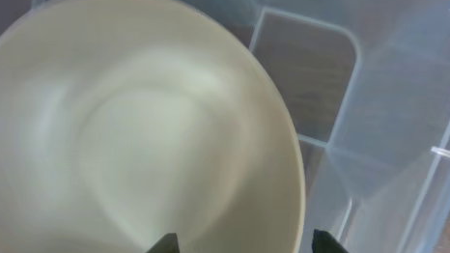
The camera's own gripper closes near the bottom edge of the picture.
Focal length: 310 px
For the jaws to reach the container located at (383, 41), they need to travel 9.1 cm right, 4.4 cm up and 13.2 cm forward.
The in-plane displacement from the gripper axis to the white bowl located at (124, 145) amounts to 8.2 cm left and 2.8 cm down.
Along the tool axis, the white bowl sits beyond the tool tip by 12.6 cm.
